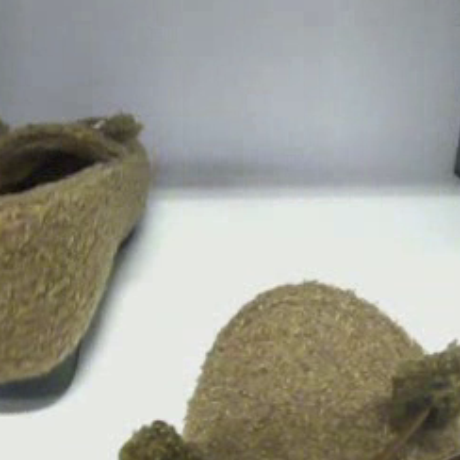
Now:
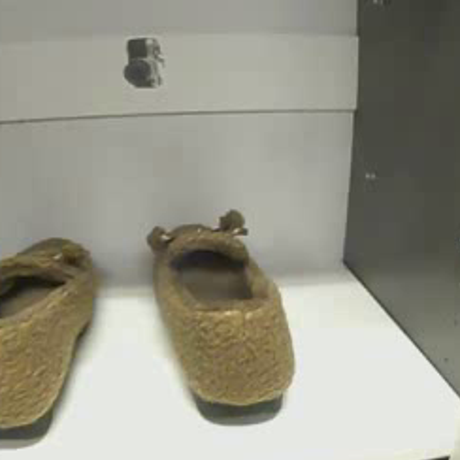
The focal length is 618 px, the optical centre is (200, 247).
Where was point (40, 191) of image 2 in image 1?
[79, 59]
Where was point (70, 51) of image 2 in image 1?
out of view
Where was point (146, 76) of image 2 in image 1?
out of view
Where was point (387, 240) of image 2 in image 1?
out of view
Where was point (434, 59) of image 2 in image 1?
out of view
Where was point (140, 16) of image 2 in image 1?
out of view
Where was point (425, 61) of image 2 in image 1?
out of view
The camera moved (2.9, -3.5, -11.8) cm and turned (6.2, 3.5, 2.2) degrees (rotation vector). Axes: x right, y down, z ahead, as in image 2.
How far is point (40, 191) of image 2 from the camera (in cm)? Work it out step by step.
In image 1: (79, 59)
Lens distortion: too large to triangulate
Depth: about 50.7 cm
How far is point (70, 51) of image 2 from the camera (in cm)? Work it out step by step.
In image 1: out of view, so can't triangulate
Depth: about 46.4 cm
